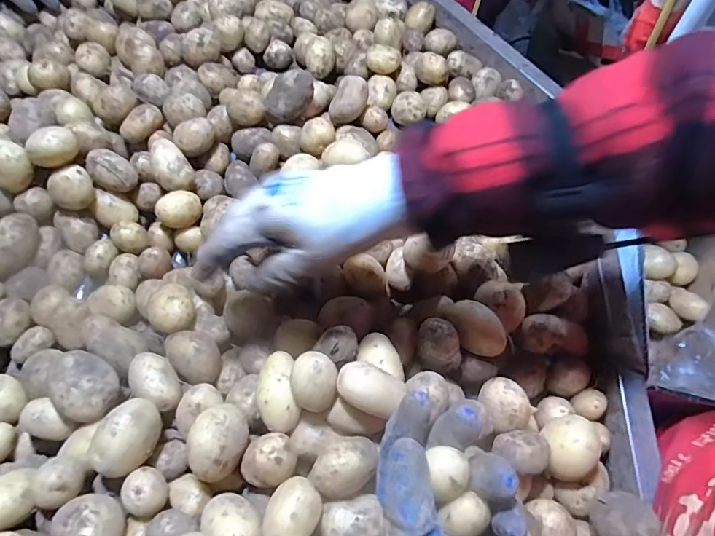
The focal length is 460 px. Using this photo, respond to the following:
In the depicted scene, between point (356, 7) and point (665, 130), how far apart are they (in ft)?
1.84

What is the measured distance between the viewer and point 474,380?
16.76 inches

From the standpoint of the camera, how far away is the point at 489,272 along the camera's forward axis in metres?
0.47

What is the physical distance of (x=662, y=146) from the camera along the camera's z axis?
0.860 feet

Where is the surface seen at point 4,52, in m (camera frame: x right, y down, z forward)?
(-0.488, -0.298, 0.637)

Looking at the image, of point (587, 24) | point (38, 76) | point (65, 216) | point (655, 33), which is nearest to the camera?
point (655, 33)

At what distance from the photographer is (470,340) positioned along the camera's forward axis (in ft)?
1.35

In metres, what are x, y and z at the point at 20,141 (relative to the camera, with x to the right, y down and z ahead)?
(-0.364, -0.137, 0.499)

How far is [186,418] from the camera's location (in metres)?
0.38

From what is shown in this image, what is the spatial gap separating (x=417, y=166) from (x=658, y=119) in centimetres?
13.6

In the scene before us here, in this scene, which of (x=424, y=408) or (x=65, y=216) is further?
(x=65, y=216)

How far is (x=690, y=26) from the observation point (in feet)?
1.48

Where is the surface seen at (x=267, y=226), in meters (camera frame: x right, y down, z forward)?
(-0.061, -0.029, 0.315)

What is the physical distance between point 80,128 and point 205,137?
0.425ft

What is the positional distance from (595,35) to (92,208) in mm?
1475

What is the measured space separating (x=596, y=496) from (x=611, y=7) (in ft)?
5.93

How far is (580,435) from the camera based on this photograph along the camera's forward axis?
1.257 feet

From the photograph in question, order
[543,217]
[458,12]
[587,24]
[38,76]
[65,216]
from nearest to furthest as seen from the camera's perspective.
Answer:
[543,217] → [65,216] → [38,76] → [458,12] → [587,24]

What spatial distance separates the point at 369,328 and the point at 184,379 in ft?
0.57

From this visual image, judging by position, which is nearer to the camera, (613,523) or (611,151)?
(611,151)

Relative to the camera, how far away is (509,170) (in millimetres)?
279

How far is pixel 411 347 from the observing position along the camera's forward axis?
426 millimetres

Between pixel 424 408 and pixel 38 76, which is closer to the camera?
pixel 424 408
